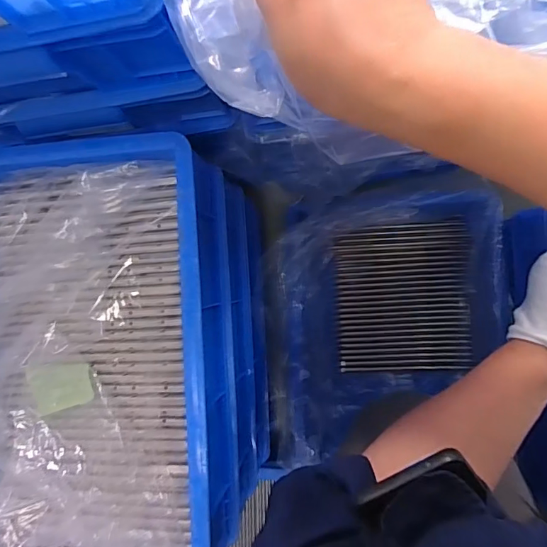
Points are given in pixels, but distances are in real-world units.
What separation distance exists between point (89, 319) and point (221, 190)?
0.19m

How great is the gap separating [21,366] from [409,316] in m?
0.57

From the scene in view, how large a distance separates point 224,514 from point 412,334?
426 mm

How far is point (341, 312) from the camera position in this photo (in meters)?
0.76

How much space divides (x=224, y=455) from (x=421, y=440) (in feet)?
0.65

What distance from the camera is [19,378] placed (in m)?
0.41

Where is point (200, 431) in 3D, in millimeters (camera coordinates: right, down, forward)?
(-62, 132, 380)

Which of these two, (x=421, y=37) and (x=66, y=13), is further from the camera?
(x=66, y=13)

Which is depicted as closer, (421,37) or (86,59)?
(421,37)

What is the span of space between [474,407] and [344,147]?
0.824 feet

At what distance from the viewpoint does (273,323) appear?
2.278 ft

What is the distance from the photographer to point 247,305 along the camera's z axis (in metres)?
0.58

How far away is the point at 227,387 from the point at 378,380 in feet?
1.20

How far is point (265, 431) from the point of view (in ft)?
2.15

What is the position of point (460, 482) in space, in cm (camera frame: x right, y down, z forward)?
(11.4, 12.7, 27.7)

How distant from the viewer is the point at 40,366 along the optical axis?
0.41 meters

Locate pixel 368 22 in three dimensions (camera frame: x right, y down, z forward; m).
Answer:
(0.042, -0.111, 0.186)

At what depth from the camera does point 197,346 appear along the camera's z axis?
0.38 m

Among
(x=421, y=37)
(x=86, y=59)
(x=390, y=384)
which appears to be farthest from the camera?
(x=390, y=384)

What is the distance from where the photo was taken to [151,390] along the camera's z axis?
39.6 centimetres

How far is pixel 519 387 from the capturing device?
1.173 feet

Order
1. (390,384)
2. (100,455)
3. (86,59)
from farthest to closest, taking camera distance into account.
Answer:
1. (390,384)
2. (100,455)
3. (86,59)

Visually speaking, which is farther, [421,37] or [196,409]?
[196,409]
